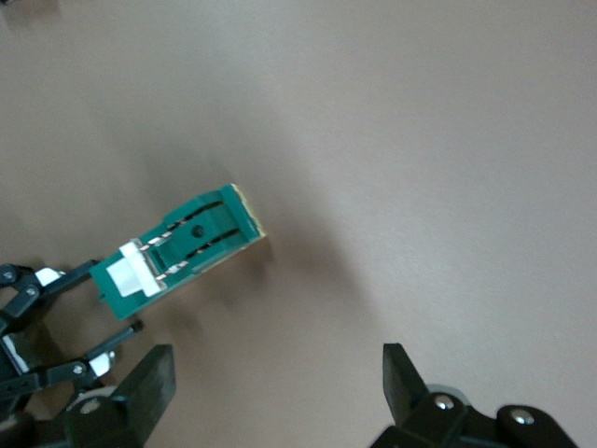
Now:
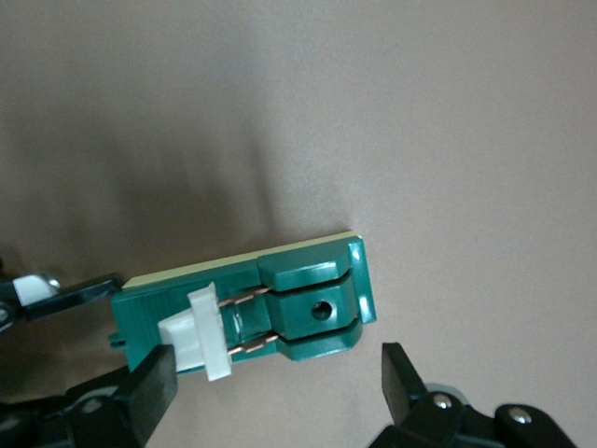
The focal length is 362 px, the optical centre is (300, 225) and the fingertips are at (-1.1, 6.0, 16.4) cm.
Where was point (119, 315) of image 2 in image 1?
[97, 278]
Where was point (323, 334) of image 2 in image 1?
[204, 246]
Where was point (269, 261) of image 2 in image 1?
[169, 215]
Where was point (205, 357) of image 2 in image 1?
[140, 283]
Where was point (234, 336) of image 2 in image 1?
[162, 269]
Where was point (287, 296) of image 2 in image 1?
[175, 229]
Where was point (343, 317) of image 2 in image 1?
[213, 230]
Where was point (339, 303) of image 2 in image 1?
[207, 222]
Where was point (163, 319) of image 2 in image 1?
[108, 267]
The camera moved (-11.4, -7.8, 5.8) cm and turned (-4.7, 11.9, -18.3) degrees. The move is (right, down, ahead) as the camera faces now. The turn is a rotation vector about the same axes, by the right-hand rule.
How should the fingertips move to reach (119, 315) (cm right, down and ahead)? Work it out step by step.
Same point in image 1: (97, 278)
Lens distortion: small
Corrected for the turn = (97, 278) rotated by (4.7, -11.9, 18.3) degrees = (-18, 164)
Parallax in y = 164 - 315 = -151 px
Pixels from centre = 164 - 225 = -61 px
Depth = (focal length * move down - pixels from centre * move ahead) / parallax = (362 * (-7.8) - (-61) * 5.8) / (-151) = (-2823.6 - (-353.8)) / (-151) = -2469.8 / (-151) = 16.4 cm
Right of the camera = (x - centre x) * depth / focal length = (119 - 300) * 16.4 / 362 = -8.2 cm
Down from the camera = (y - centre y) * depth / focal length = (315 - 225) * 16.4 / 362 = 4.1 cm
Offset = (right, down, depth) - fingertips = (-8.2, 4.1, 16.4) - (-1.1, 6.0, 16.4) = (-7.1, -1.9, 0.0) cm
Between the fingers? no
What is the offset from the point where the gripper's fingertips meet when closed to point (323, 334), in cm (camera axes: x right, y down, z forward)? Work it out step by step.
Same point in image 1: (204, 246)
Lens distortion: small
Corrected for the turn = (204, 246) rotated by (4.7, -11.9, 18.3) degrees = (121, 171)
Parallax in x = 121 - 323 = -202 px
Pixels from centre = 121 - 300 = -179 px
Depth = (focal length * move right - pixels from centre * move ahead) / parallax = (362 * (-11.4) - (-179) * 5.8) / (-202) = (-4126.8 - (-1038.2)) / (-202) = -3088.6 / (-202) = 15.3 cm
Right of the camera = (x - centre x) * depth / focal length = (323 - 300) * 15.3 / 362 = 1.0 cm
Down from the camera = (y - centre y) * depth / focal length = (334 - 225) * 15.3 / 362 = 4.6 cm
Offset = (right, down, depth) - fingertips = (1.0, 4.6, 15.3) - (-1.1, 6.0, 16.4) = (2.1, -1.4, -1.1) cm
Between the fingers? maybe
